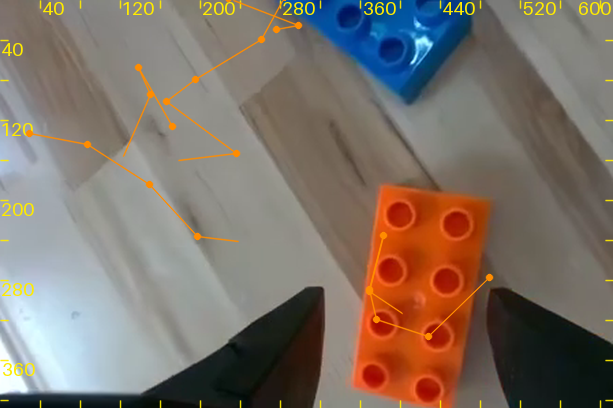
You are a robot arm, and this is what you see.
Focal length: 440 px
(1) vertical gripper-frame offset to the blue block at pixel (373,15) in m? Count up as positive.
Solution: +0.07
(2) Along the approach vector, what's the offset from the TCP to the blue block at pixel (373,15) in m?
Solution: 0.04
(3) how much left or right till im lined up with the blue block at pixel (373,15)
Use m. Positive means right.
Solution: -0.01
